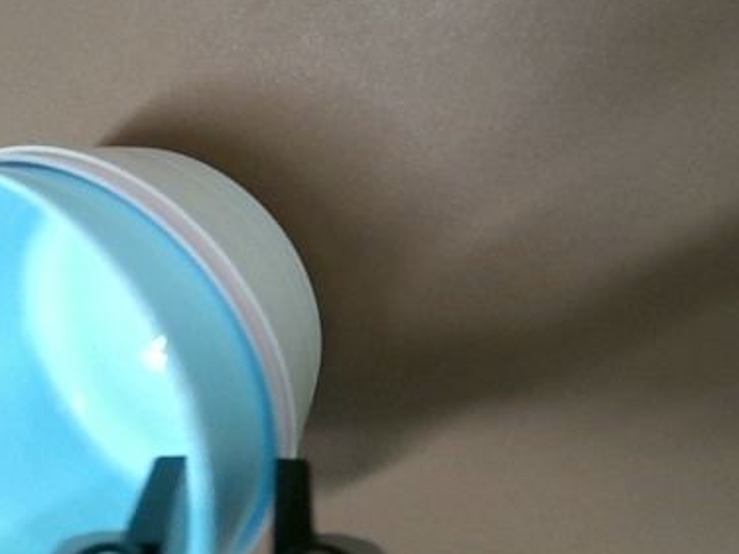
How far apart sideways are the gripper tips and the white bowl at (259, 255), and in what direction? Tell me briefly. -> 5 millimetres to the right, more or less.
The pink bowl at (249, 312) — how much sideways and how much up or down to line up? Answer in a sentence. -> Go 4 millimetres to the right and 41 millimetres up.
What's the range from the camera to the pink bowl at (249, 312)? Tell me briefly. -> Close to 164 millimetres.
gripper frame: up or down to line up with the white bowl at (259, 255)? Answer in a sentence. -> In the end effector's frame, the vertical direction toward the white bowl at (259, 255) is up.
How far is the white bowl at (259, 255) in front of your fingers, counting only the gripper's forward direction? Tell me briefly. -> Around 24 millimetres to go.
